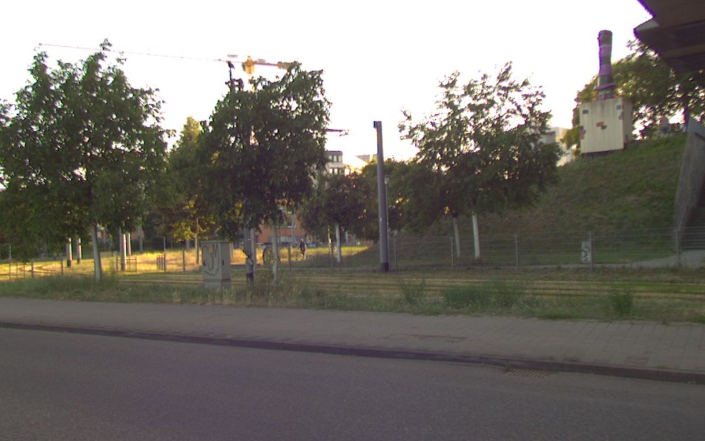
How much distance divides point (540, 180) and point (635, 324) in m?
17.2

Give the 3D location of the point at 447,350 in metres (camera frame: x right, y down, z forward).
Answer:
(1.29, 1.74, 9.37)

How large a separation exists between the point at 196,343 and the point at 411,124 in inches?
865

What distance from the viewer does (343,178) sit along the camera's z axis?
111 ft

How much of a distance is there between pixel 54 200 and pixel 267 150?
8.10 m

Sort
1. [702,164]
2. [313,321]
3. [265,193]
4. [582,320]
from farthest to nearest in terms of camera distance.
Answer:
[702,164] > [265,193] > [313,321] > [582,320]

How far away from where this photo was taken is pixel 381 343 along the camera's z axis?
1006 cm

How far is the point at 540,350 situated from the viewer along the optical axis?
29.9 ft

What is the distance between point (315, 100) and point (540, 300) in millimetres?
7468

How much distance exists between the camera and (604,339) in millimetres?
9901

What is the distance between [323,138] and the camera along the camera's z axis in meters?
18.2

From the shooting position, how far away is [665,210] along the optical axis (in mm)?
34565

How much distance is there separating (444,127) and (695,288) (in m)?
14.1

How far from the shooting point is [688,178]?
36.3m

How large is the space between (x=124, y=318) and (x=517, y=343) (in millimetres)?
8360

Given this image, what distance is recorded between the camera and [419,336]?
10.7 m

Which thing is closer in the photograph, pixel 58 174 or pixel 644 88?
pixel 58 174

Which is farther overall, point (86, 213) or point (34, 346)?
point (86, 213)

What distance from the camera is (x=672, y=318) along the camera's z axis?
37.1ft

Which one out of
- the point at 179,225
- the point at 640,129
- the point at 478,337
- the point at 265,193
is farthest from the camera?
the point at 640,129

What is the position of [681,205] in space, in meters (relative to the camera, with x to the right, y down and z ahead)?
(15.99, -0.70, 34.52)

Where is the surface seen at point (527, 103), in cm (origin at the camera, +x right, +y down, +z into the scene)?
(722, -474, 2876)

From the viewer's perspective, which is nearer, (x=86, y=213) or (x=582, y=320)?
(x=582, y=320)
